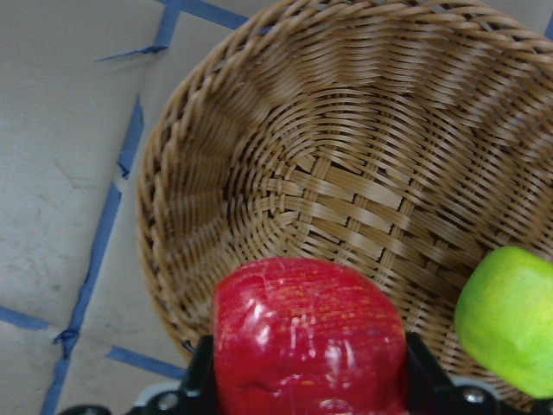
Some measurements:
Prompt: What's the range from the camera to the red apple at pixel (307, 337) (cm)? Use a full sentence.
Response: Relative to the camera, the red apple at pixel (307, 337) sits at a depth of 13.2 cm.

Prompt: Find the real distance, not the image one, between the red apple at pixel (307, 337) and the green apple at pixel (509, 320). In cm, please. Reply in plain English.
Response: Straight-line distance, the red apple at pixel (307, 337) to the green apple at pixel (509, 320): 14.0 cm.

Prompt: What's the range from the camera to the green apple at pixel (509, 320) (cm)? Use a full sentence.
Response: The green apple at pixel (509, 320) lies at roughly 21.3 cm from the camera.

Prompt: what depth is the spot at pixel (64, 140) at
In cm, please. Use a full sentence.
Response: Seen from the camera, the spot at pixel (64, 140) lies at a depth of 26.2 cm.

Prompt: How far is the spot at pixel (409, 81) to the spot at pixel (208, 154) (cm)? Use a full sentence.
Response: The Euclidean distance from the spot at pixel (409, 81) to the spot at pixel (208, 154) measures 12.9 cm.

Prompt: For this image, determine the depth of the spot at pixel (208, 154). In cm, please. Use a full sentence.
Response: The spot at pixel (208, 154) has a depth from the camera of 22.9 cm.

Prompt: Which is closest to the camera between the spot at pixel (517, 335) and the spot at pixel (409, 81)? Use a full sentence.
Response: In this photo, of the spot at pixel (517, 335) and the spot at pixel (409, 81), the one closer to the camera is the spot at pixel (517, 335).

